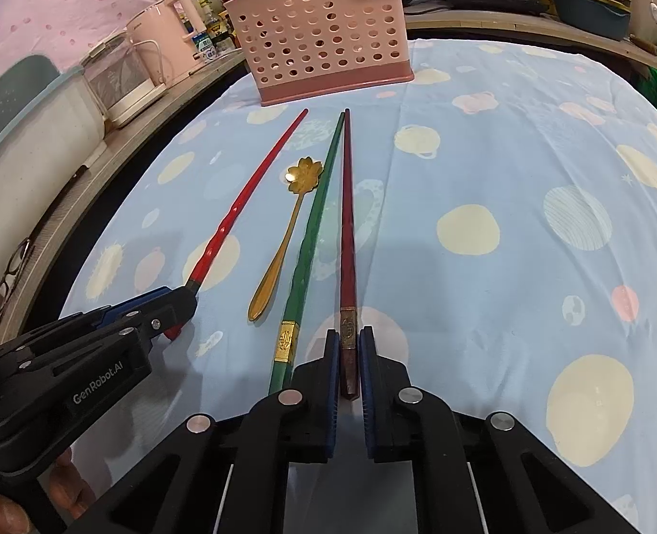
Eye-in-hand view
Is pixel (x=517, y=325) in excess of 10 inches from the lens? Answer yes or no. No.
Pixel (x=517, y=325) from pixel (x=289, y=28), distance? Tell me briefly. The distance separating pixel (x=517, y=325) and pixel (x=289, y=28) is roughly 12.9 inches.
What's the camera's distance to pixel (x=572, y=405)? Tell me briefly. Pixel (x=572, y=405) is at a depth of 3.1 inches.
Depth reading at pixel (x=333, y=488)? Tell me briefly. The estimated depth of pixel (x=333, y=488) from the camera is 3.6 inches.
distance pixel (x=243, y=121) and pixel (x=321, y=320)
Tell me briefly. Between pixel (x=243, y=121) and pixel (x=321, y=320), the distance is 10.5 inches.
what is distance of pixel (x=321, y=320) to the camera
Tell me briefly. Along the camera's viewing axis, pixel (x=321, y=320) is 5.4 inches out.
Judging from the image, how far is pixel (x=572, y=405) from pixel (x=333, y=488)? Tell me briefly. Straight-line distance, pixel (x=572, y=405) to pixel (x=333, y=488): 4.0 inches.
